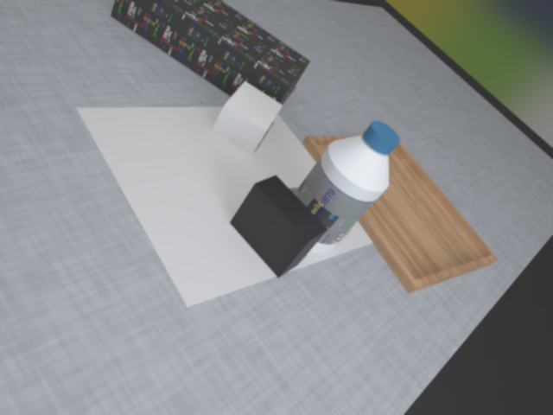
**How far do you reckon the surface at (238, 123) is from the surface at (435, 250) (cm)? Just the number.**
28.4

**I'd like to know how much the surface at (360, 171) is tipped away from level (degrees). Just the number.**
53

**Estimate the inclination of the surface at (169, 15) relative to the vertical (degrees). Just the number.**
0

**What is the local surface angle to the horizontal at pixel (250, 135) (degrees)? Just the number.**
90

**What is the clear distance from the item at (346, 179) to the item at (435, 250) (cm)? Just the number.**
4.6

